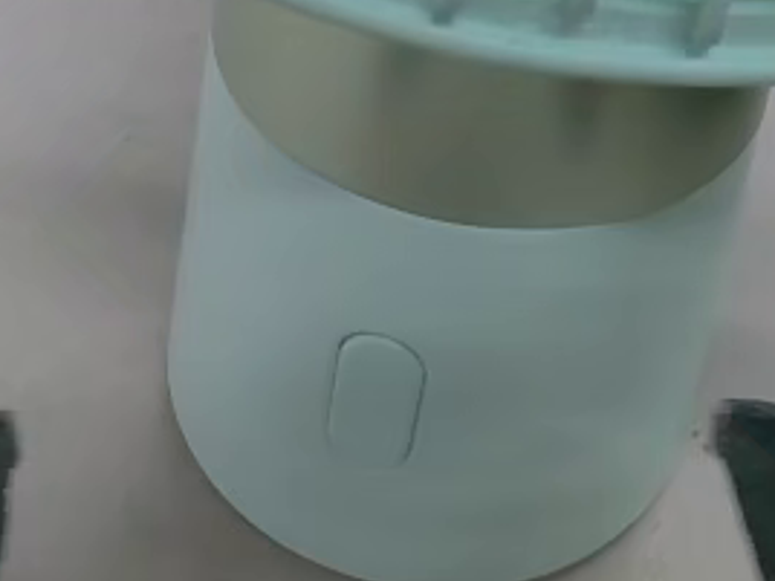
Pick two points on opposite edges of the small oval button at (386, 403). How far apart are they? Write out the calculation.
Physical size ≈ 1.1 cm
Opposite edges: (330, 393), (418, 409)
Size in the image = √((418 - 330)² + (409 - 393)²) = 89 px
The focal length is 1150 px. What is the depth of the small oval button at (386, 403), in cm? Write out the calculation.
Distance = focal length · physical size / size in the image = 1150 · 1.1 / 89 = 14.2 cm
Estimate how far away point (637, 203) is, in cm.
12.0
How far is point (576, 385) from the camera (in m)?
0.133
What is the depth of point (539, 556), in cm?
15.0
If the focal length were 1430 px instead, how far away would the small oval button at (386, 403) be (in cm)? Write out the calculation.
Distance = focal length · physical size / size in the image = 1430 · 1.1 / 89 = 17.7 cm
